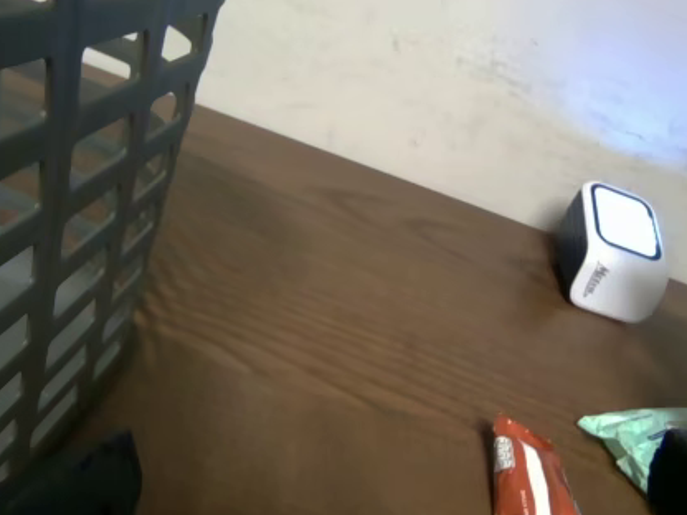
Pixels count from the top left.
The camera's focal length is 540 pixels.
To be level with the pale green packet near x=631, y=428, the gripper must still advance 20.8 centimeters.
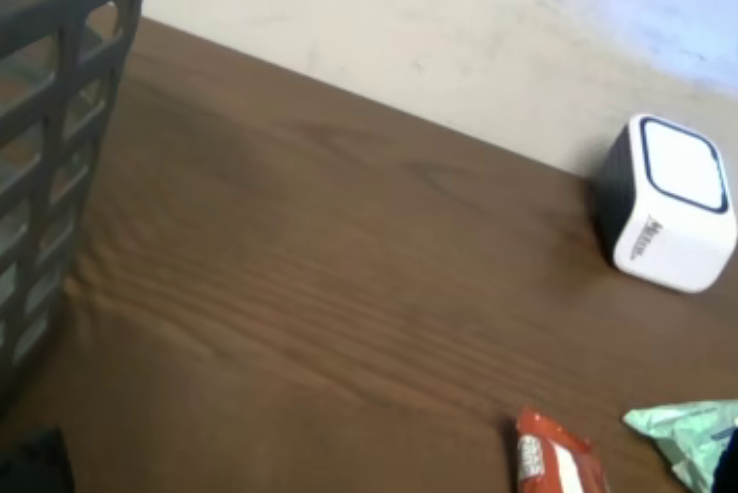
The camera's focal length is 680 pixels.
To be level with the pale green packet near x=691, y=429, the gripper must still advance 20.4 centimeters.
